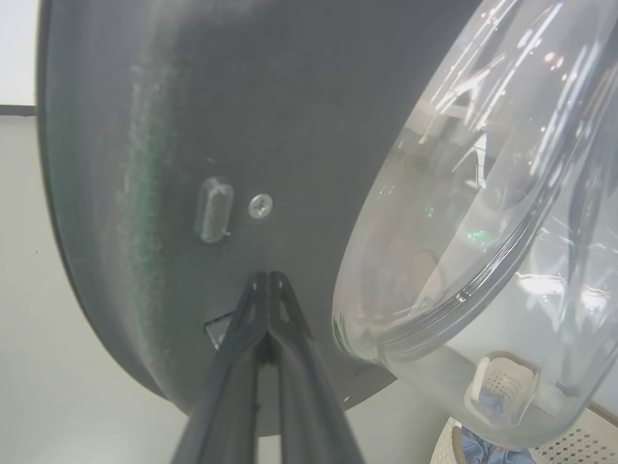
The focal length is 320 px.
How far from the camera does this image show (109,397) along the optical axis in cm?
46.7

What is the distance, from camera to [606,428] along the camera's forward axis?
47.4cm

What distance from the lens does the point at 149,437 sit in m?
0.452

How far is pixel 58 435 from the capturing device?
1.328 feet

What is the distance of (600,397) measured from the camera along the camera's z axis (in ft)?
1.563

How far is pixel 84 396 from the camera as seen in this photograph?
44.3 centimetres

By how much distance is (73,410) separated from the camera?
42.9cm

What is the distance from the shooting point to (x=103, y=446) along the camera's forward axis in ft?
1.417
